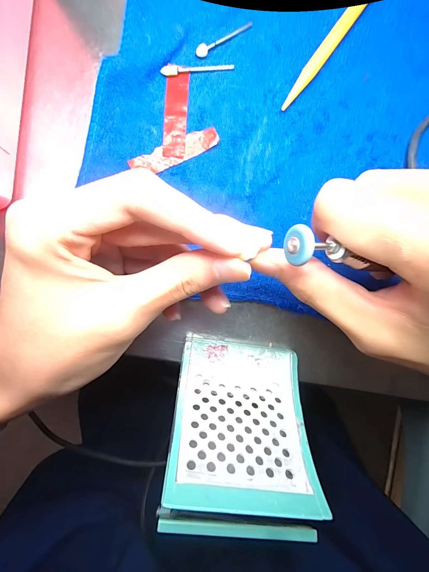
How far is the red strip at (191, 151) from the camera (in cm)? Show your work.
Opposite edges: (129, 168), (215, 130)
Actual size ≈ 6.0 cm
Size in pixels = sqrt((215 - 129)^2 + (168 - 130)^2) = 94 px
Focal length ≈ 280 px
Distance from the camera = focal length * actual size / size in pixels = 280 * 6.0 / 94 = 17.9 cm
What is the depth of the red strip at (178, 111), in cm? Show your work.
Opposite edges: (180, 73), (174, 158)
Actual size ≈ 5.4 cm
Size in pixels = sqrt((180 - 174)^2 + (158 - 73)^2) = 85 px
Distance from the camera = focal length * actual size / size in pixels = 280 * 5.4 / 85 = 17.8 cm
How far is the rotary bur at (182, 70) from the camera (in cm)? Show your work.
Opposite edges: (160, 71), (233, 65)
Actual size ≈ 4.7 cm
Size in pixels = sqrt((233 - 160)^2 + (71 - 65)^2) = 73 px
Distance from the camera = focal length * actual size / size in pixels = 280 * 4.7 / 73 = 18.0 cm
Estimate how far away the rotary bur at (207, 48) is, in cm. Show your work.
Opposite edges: (197, 57), (251, 22)
Actual size ≈ 4.1 cm
Size in pixels = sqrt((251 - 197)^2 + (57 - 22)^2) = 64 px
Distance from the camera = focal length * actual size / size in pixels = 280 * 4.1 / 64 = 17.9 cm
